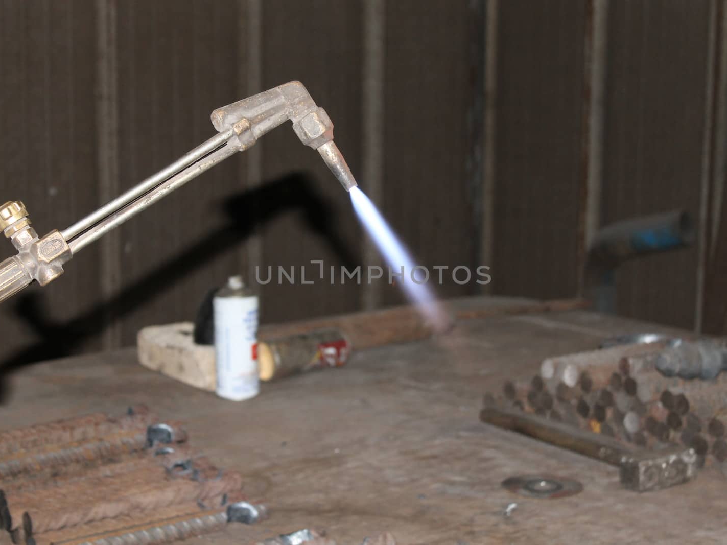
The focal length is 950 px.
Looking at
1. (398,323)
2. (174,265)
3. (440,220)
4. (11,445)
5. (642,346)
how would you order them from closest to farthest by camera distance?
1. (11,445)
2. (642,346)
3. (398,323)
4. (174,265)
5. (440,220)

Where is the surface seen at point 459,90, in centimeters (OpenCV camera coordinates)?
(60, -114, 596)

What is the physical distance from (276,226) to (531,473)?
2.90m

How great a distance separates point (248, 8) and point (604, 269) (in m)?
2.37

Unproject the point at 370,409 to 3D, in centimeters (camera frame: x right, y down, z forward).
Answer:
(2, 47, 329)

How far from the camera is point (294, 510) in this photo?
2.43 m

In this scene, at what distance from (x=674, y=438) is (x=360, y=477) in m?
0.94

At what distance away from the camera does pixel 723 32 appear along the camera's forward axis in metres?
4.60

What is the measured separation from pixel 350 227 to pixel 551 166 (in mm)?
1256

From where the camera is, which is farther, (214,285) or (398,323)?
(214,285)

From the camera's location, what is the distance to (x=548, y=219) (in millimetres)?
5721

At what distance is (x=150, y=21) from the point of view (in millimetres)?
4767

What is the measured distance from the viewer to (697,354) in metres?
2.97

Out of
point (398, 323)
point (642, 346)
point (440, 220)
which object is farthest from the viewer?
point (440, 220)

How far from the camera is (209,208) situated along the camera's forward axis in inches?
200

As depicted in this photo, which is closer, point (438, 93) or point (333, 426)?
point (333, 426)

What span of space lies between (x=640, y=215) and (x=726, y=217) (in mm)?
609

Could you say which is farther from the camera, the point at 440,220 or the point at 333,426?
the point at 440,220

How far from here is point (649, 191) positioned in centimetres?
508

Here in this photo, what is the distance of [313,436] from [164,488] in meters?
0.73

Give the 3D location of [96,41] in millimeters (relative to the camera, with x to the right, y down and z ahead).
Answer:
(-1294, -1120, 4632)

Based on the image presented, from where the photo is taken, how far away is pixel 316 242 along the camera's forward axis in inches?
216

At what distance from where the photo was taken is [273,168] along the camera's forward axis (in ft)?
17.3
